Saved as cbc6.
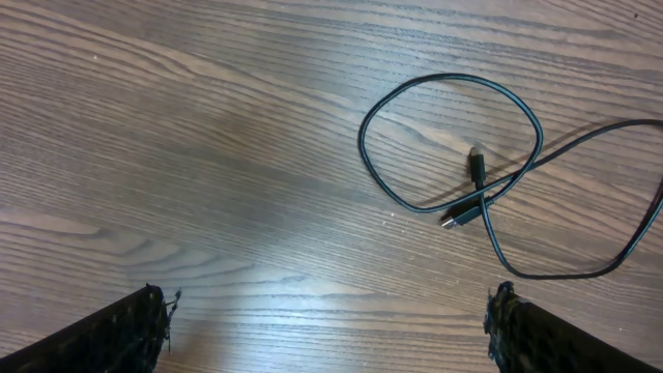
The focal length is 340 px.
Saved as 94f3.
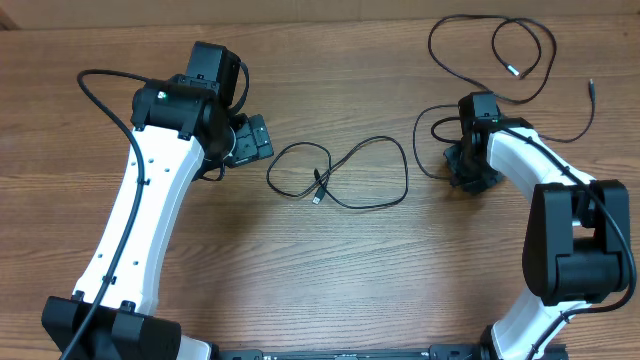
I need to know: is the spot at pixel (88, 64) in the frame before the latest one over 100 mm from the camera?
Yes
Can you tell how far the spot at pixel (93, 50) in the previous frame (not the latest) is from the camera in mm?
256 mm
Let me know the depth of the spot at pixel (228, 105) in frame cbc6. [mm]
273 mm
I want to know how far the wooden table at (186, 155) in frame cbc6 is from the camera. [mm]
281 mm
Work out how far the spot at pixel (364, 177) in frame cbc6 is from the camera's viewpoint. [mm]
296 mm
